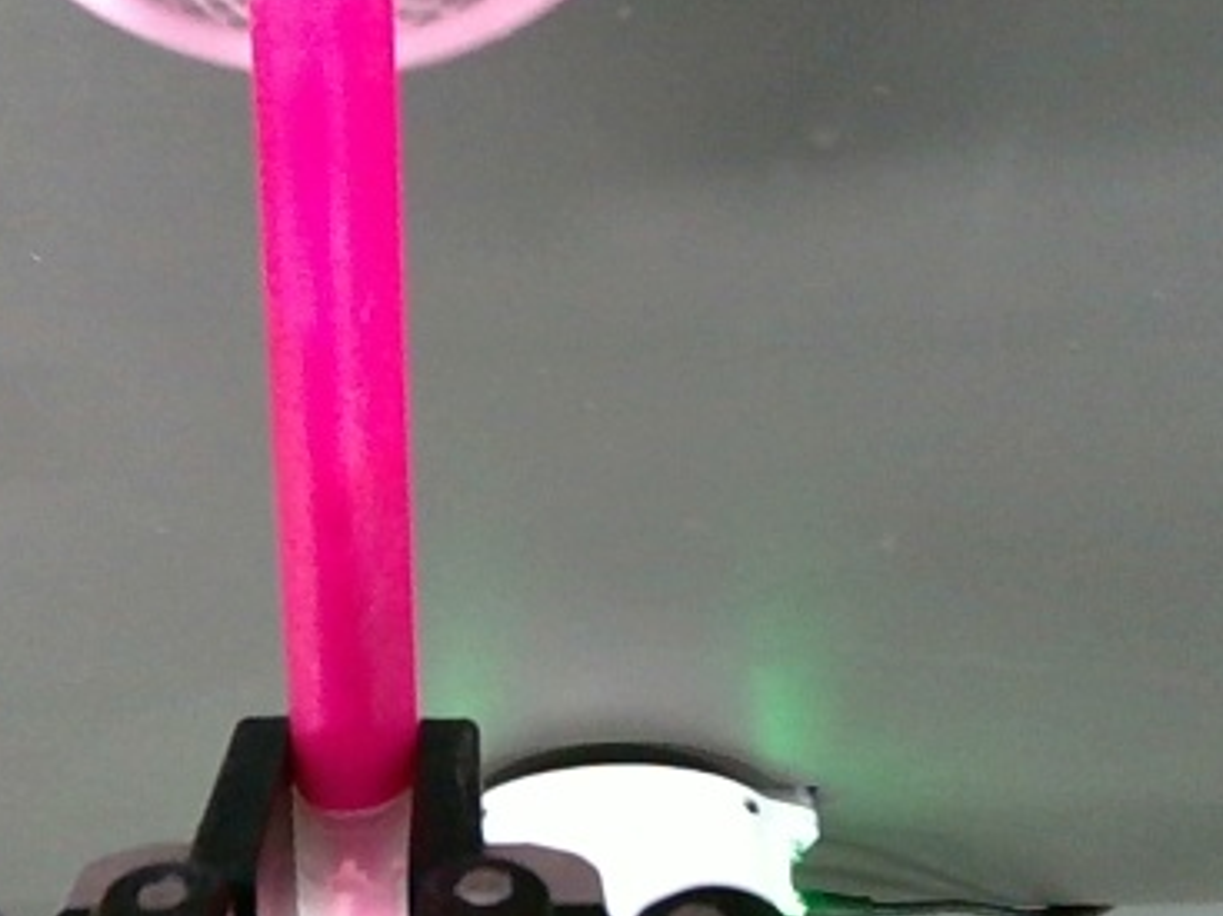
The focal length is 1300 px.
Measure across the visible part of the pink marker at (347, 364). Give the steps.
True size: about 1.4 cm
Endpoints: (272, 368), (406, 362)
Size in the image = sqrt((406 - 272)^2 + (368 - 362)^2) = 134 px
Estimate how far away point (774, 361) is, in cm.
36.3
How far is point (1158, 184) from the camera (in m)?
0.310
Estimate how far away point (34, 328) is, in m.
0.357
